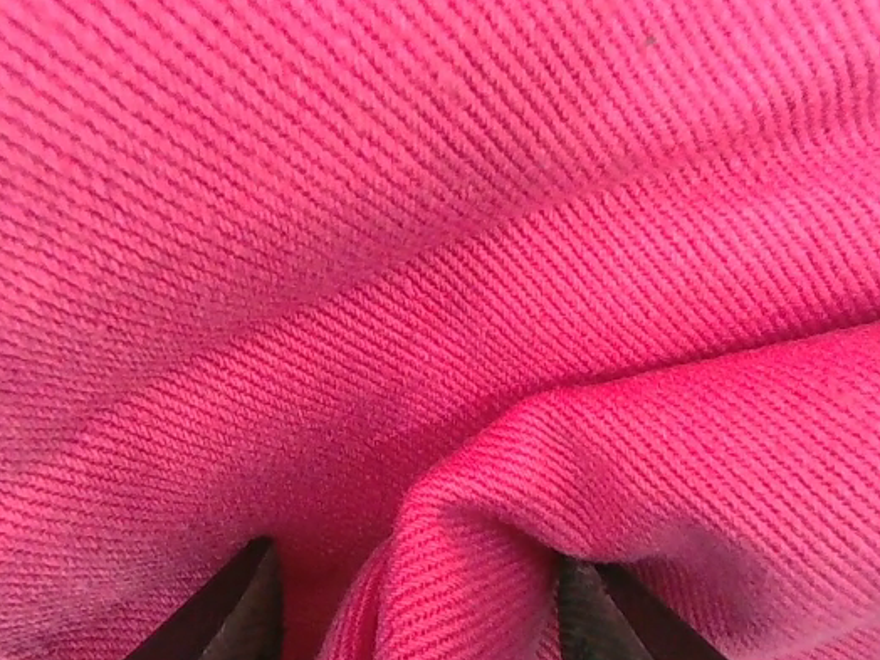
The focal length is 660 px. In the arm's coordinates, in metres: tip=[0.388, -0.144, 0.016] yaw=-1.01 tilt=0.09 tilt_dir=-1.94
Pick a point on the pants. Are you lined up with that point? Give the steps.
Pants: pixel (429, 188)
Going straight down, the gripper lands at: (420, 572)
Error right in the picture ~ 0.001 m
Error up in the picture ~ 0.056 m
Picture right, in the arm's axes = (cos(yaw), sin(yaw)) = (cos(-1.01), sin(-1.01)) = (0.532, -0.847)
Picture up, in the arm's axes = (-sin(yaw), cos(yaw)) = (0.847, 0.532)
Move = error right * picture right + error up * picture up = 0.001 * (0.532, -0.847) + 0.056 * (0.847, 0.532) = (0.048, 0.029) m
Goal = tip + move = (0.388, -0.144) + (0.048, 0.029) = (0.436, -0.115) m
Distance to move = sqrt(0.048**2 + 0.029**2) = 0.056 m
Lined up (within 0.02 m)? 0.056 >= 0.02, so no
